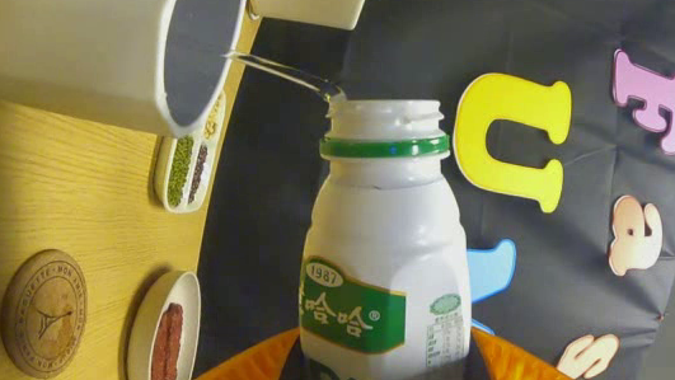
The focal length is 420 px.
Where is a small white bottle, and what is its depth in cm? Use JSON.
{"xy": [384, 314], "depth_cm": 10.3}
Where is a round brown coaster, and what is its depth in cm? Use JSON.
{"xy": [61, 317], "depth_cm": 17.5}
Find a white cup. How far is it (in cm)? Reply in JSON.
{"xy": [90, 12], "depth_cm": 7.2}
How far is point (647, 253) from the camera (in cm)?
94.6
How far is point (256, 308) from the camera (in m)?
0.730
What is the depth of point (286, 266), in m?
0.748
